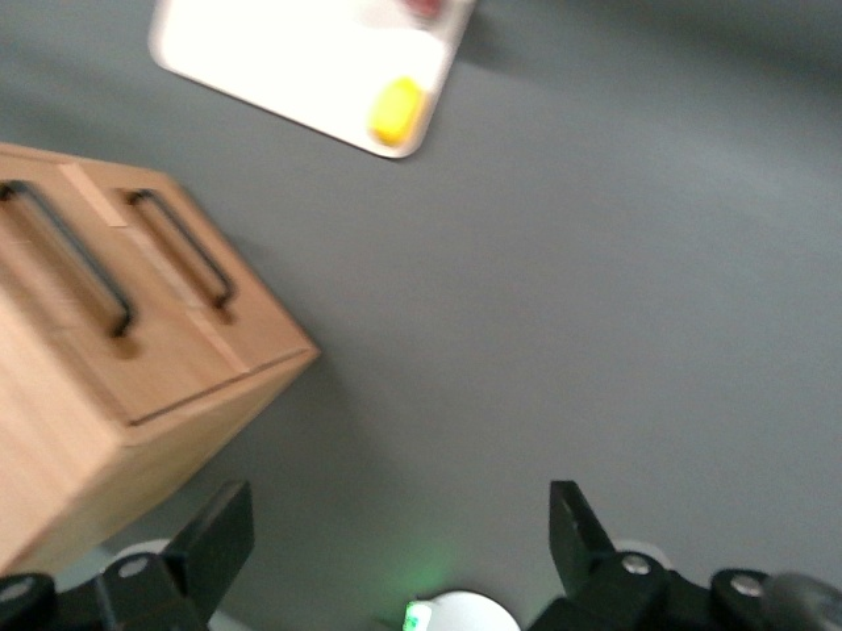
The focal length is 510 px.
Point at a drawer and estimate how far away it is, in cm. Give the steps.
Location: (212, 281)
Edges: (110, 163), (280, 360)
Apparent size = sqrt((280 - 110)^2 + (360 - 163)^2) = 260 px
True size ≈ 32.7 cm
Depth = focal length * true size / apparent size = 510 * 32.7 / 260 = 64.1 cm
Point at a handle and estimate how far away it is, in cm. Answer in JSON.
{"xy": [21, 189], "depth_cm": 43.5}
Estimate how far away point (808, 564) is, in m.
0.609
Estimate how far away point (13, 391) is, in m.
0.394
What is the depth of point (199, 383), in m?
0.489
